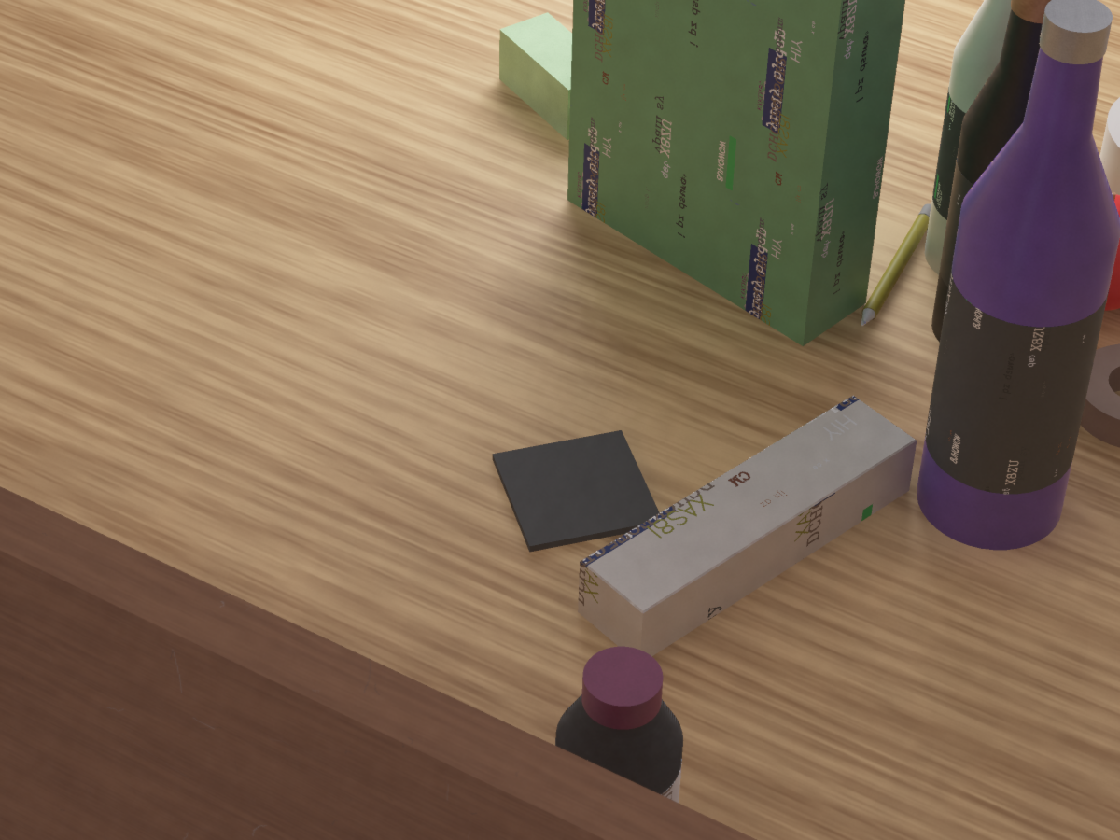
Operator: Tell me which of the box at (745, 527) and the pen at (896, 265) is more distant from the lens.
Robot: The pen
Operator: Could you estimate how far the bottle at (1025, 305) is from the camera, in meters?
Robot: Approximately 1.22 m
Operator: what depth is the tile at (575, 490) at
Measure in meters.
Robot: Approximately 1.35 m
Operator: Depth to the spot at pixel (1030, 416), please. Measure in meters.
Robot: Approximately 1.26 m
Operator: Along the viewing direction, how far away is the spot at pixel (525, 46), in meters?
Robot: Approximately 1.59 m
